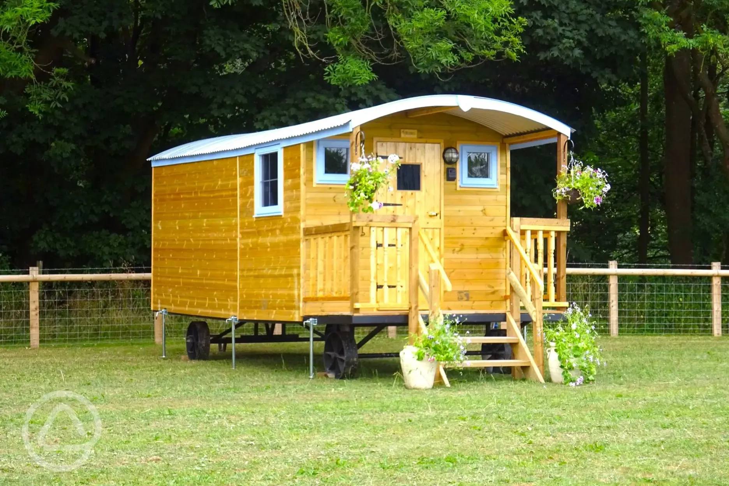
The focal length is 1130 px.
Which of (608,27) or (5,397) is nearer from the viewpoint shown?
(5,397)

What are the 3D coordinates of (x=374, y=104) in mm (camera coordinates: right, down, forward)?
(170, -2370, 19422)

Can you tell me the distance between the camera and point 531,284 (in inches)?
459

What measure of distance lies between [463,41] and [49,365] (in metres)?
10.1

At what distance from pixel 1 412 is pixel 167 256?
6893mm

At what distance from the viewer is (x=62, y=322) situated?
17781 millimetres

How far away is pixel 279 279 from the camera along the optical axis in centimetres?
1254

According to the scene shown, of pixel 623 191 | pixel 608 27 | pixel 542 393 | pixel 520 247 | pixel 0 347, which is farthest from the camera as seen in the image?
pixel 623 191

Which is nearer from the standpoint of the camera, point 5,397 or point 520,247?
point 5,397

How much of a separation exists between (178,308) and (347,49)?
619cm

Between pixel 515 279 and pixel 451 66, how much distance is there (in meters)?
9.00

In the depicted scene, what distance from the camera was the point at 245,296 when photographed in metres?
13.4

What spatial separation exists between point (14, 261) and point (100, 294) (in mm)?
4213

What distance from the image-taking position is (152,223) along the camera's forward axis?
660 inches

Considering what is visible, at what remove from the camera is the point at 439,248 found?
12719 mm

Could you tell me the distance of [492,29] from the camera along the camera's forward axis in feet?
60.1

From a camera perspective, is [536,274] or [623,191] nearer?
[536,274]

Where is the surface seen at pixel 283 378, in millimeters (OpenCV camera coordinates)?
(-846, 1417, 11852)

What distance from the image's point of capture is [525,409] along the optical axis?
8.70 metres

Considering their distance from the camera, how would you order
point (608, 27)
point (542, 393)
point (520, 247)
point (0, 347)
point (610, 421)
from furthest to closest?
point (608, 27), point (0, 347), point (520, 247), point (542, 393), point (610, 421)

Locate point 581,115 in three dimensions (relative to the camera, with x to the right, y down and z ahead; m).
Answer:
(4.26, -2.51, 22.22)

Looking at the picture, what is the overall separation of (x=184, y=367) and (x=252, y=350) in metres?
3.74

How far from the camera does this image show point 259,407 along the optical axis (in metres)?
9.09
